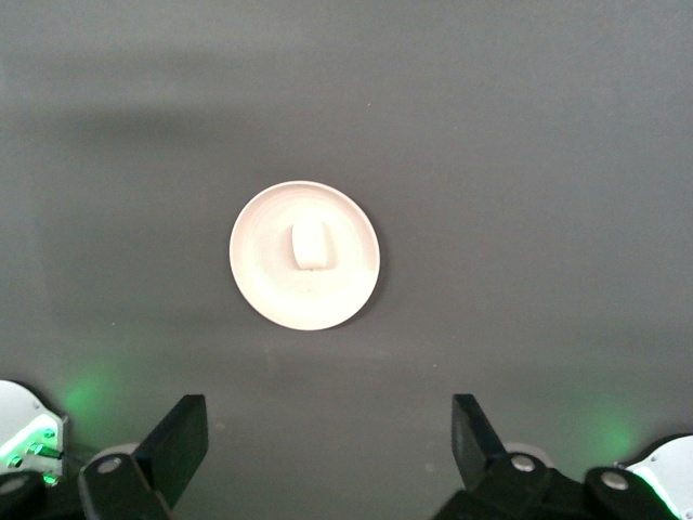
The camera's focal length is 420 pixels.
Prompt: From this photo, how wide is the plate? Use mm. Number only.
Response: 196

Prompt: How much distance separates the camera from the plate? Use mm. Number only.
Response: 566

